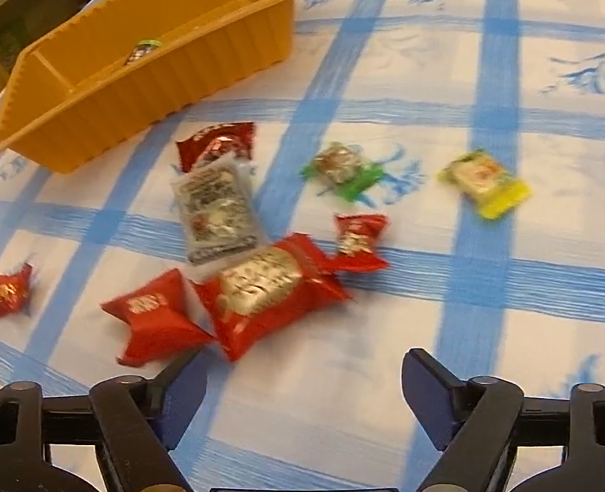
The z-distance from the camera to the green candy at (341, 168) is 25.5 cm.
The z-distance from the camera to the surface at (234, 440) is 20.1 cm.
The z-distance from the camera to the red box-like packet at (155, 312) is 21.8 cm.
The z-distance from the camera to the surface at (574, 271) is 19.8 cm.
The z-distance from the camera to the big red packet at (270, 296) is 20.4 cm.
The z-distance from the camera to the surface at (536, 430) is 7.8 cm.
